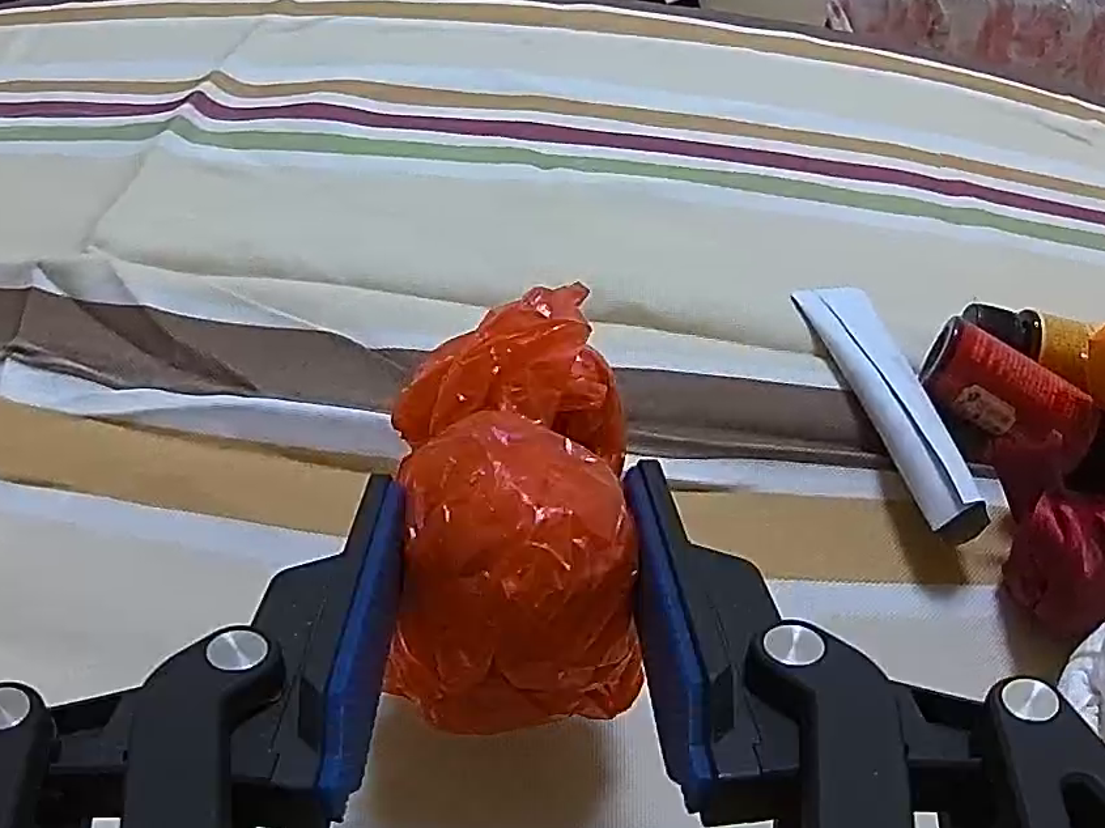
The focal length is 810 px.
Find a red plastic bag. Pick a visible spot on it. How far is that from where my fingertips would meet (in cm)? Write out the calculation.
Where the fingertips would meet: pixel (510, 507), depth: about 13.1 cm
Red plastic bag: pixel (518, 632), depth: about 9.9 cm
Forward = object depth - fingertip depth = 9.9 - 13.1 = -3.2 cm
Right of the fingertips: about 0.1 cm
Down from the fingertips: about 0.9 cm
Straight-line distance = sqrt(forward^2 + right^2 + down^2) = sqrt((-3.2)^2 + 0.1^2 + 0.9^2) = 3.3 cm
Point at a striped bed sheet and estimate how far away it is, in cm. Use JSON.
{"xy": [54, 348], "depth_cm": 19.8}
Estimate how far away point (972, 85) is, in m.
0.365
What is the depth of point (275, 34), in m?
0.354
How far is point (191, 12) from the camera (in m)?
0.378
